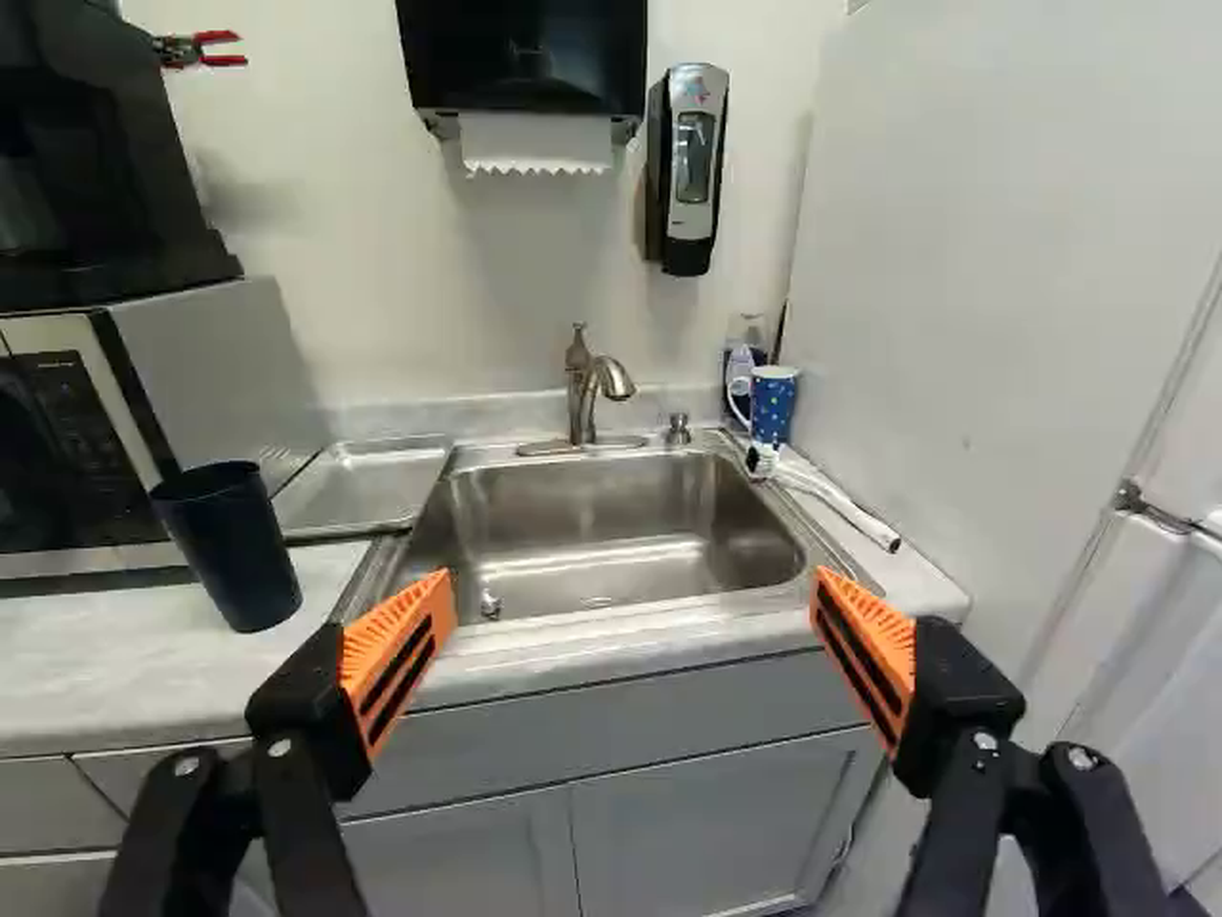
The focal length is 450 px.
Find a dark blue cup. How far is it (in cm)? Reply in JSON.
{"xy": [226, 554], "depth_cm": 40.6}
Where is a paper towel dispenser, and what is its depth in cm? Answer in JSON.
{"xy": [524, 48], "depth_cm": 48.8}
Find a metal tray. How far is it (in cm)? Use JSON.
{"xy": [359, 491], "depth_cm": 69.4}
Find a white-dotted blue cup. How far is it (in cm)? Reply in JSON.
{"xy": [772, 405], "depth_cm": 79.0}
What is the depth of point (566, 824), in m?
0.524
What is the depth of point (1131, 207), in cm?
31.4
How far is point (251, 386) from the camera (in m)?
0.606
